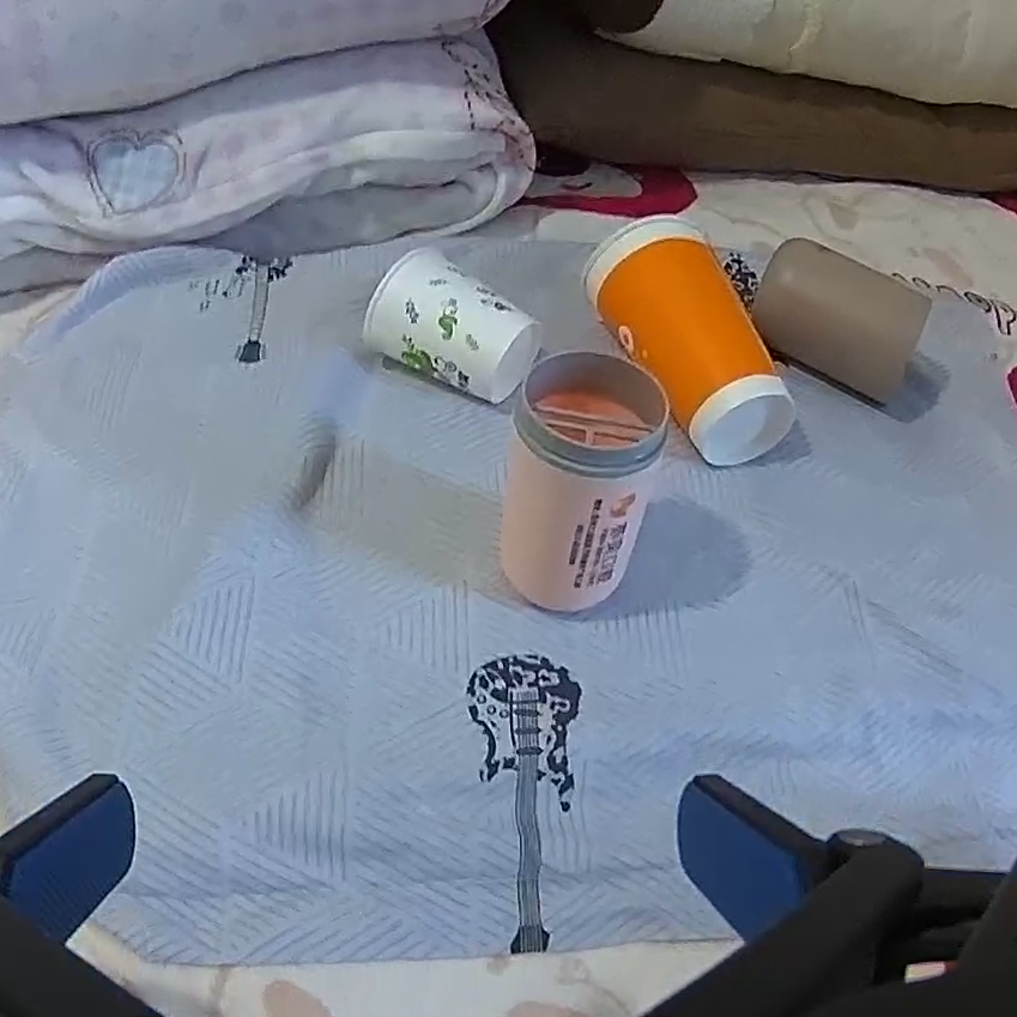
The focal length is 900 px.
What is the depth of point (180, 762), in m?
0.371
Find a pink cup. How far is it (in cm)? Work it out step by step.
Location: (581, 485)
Endpoints: (506, 473), (651, 492)
Apparent size = √((651 − 506)² + (492 − 473)²) = 146 px
Real size ≈ 5.9 cm
Distance = focal length × real size ÷ apparent size = 900 × 5.9 ÷ 146 = 36.4 cm
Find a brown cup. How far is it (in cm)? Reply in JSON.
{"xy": [842, 336], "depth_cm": 47.7}
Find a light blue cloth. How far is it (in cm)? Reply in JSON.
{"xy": [387, 701], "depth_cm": 38.9}
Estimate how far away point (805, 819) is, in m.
0.362
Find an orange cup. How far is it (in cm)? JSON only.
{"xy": [692, 353], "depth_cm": 45.0}
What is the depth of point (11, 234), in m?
0.549
